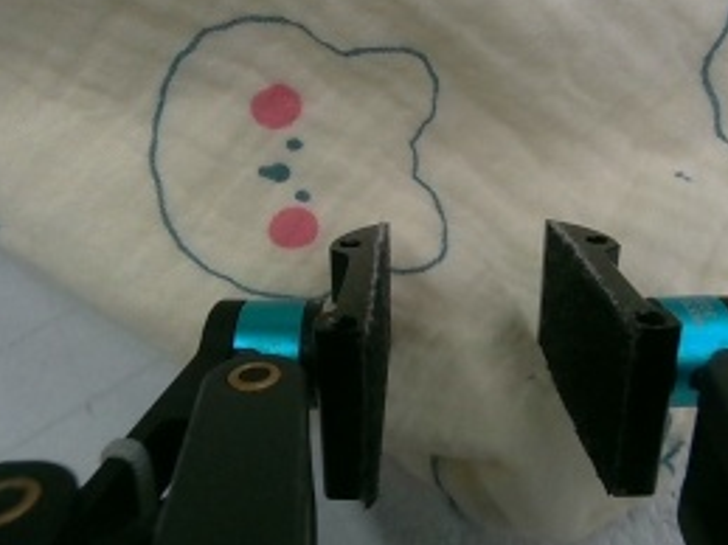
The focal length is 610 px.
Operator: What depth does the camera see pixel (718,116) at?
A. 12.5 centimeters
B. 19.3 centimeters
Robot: A.
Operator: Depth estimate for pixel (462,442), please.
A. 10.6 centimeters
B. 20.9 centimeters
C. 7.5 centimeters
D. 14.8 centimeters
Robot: A.
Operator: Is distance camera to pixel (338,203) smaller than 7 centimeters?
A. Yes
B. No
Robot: B.
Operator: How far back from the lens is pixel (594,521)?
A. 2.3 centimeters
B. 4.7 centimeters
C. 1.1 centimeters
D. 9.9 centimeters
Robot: D.
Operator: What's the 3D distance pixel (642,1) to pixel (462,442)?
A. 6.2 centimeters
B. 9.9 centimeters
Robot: B.
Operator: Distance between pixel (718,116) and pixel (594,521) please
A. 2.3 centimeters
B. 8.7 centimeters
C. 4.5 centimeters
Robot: B.
